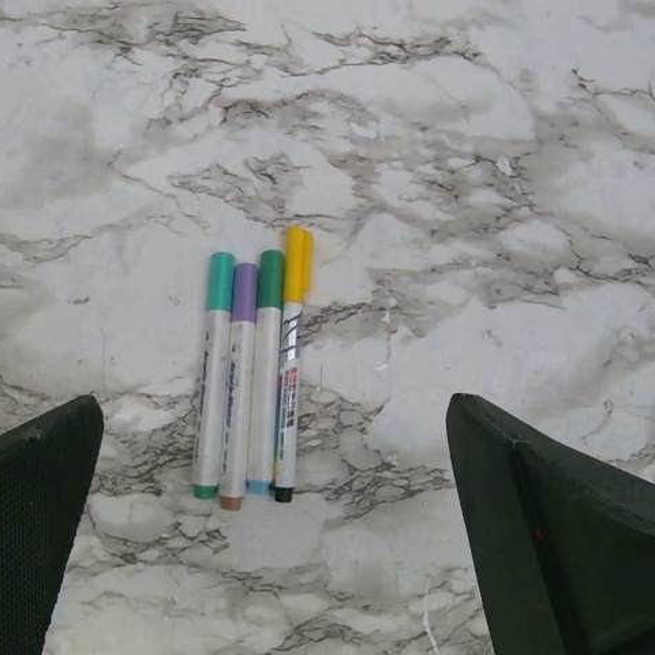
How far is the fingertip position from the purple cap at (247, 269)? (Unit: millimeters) 165
